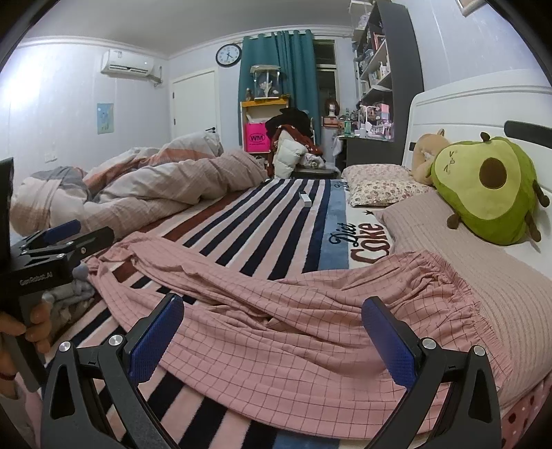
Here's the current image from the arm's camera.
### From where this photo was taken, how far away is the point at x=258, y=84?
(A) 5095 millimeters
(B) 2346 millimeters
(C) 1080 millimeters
(B) 2346 millimeters

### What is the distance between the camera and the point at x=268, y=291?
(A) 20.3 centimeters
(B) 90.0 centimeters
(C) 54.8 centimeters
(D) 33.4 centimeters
(D) 33.4 centimeters

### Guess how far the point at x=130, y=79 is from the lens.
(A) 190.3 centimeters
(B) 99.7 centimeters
(A) 190.3 centimeters

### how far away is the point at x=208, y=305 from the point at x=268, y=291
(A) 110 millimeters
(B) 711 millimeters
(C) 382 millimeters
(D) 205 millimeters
(A) 110 millimeters

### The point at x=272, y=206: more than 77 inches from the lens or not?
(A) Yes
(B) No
(B) No

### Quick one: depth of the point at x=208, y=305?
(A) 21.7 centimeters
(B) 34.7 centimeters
(B) 34.7 centimeters

